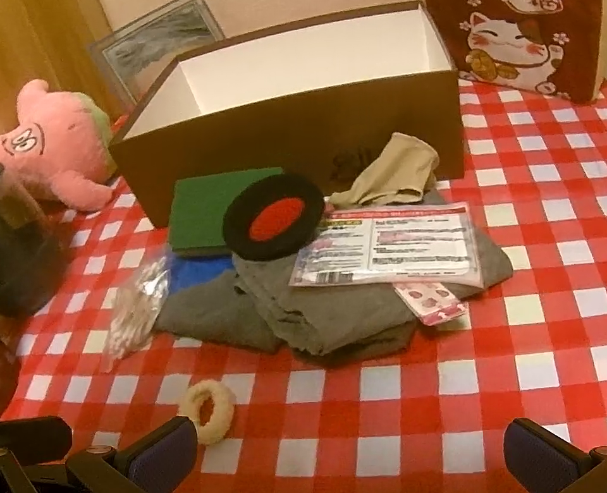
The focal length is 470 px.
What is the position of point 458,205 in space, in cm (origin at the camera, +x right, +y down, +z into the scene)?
(13.0, -3.7, 38.6)

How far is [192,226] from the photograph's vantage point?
41.9 cm

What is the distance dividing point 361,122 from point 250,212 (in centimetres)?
12.5

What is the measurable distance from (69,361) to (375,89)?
0.375 m

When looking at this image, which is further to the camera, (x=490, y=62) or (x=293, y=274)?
(x=490, y=62)

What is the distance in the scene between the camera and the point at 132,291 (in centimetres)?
39.5

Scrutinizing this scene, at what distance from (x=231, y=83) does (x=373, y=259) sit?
411mm

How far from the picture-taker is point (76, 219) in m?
0.597

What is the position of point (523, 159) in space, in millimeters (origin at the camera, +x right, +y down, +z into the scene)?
(219, -94, 437)

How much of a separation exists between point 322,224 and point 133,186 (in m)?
0.215

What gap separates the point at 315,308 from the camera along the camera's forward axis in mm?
309

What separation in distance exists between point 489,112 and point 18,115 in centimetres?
63.3

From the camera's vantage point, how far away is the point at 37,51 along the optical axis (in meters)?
0.620

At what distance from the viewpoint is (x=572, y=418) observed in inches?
9.62

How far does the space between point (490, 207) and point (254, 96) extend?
389 millimetres

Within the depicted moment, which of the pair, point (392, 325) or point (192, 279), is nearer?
point (392, 325)

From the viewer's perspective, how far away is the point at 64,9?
67.1cm

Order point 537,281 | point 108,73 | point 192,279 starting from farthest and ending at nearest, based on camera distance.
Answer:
1. point 108,73
2. point 192,279
3. point 537,281

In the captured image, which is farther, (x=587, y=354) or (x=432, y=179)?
(x=432, y=179)

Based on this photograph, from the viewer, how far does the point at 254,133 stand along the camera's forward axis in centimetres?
42.4

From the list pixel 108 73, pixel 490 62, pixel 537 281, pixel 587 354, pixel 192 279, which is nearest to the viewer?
pixel 587 354

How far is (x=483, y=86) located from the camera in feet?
1.838

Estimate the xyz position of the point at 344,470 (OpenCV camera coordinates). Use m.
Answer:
(0.024, 0.137, 0.267)
